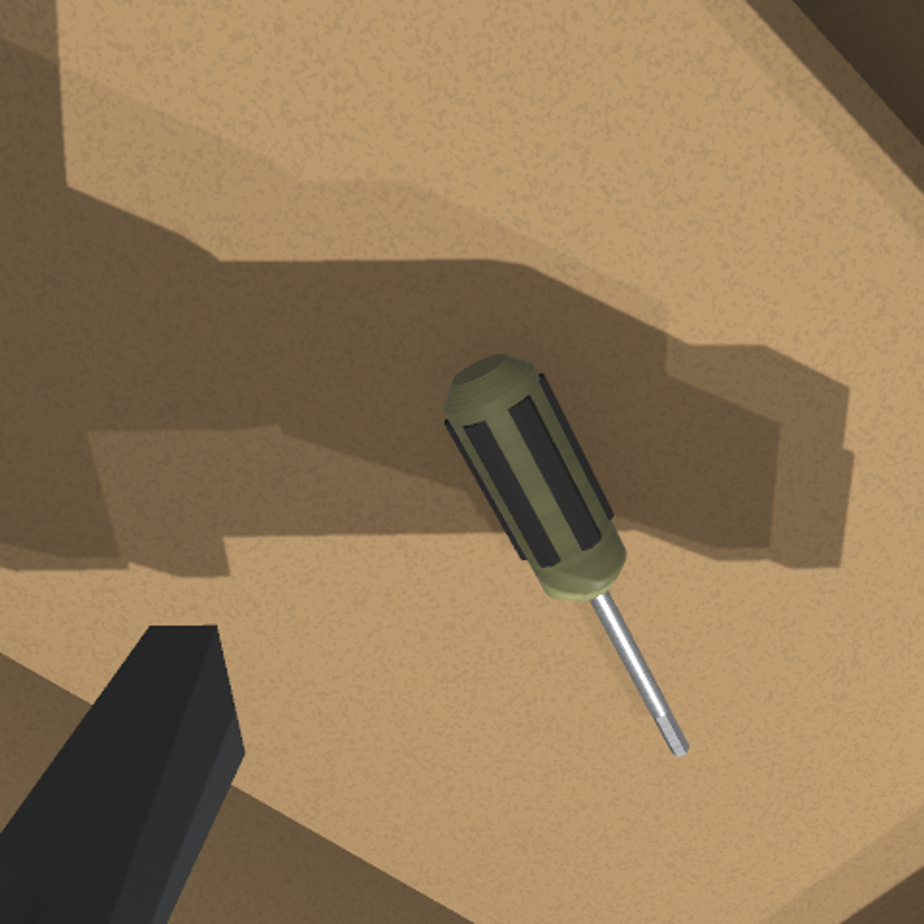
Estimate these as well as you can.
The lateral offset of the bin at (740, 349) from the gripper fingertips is 2.4cm to the right.
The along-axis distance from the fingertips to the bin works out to 3.5cm.
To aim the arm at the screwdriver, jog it 0.6cm to the left and 1.6cm up.
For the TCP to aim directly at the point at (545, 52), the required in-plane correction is 0.5cm to the left and 7.5cm up.
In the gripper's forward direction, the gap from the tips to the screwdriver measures 2.0cm.
